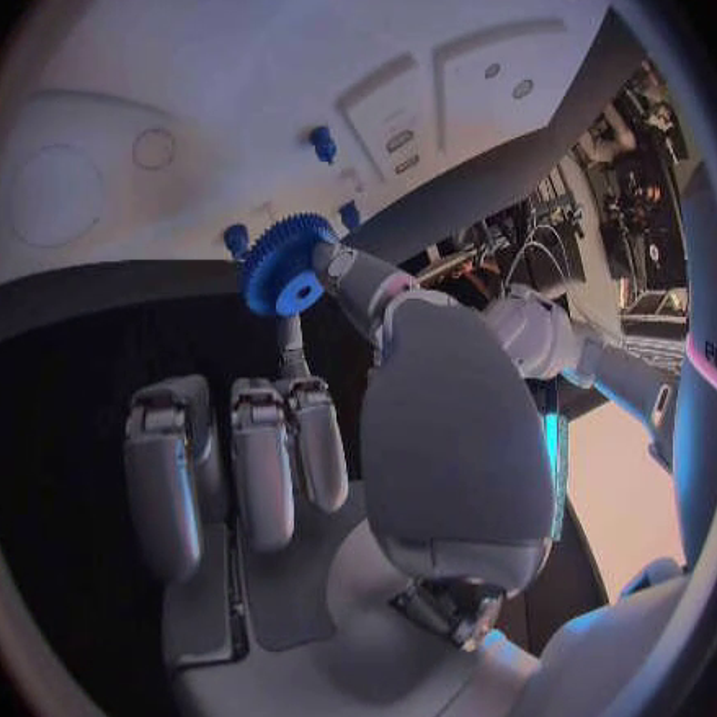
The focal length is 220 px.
Give me the range from the camera to the point at (394, 118). (Unit: inches) Return JSON.
Answer:
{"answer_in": 4.6}
What depth does the camera see the point at (255, 175) at, in inches? Return JSON.
Answer:
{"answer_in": 4.8}
What's the range from the camera to the point at (273, 188), in inches? Return JSON.
Answer:
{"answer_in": 5.7}
Of the point at (291, 172) and the point at (355, 195), which has the smaller depth? Return JSON.
Answer:
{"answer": "point at (291, 172)"}
Estimate how far the point at (273, 188) lies from the point at (255, 175) in the physical scene. (Unit: inches) Return JSON.
Answer:
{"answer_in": 0.9}
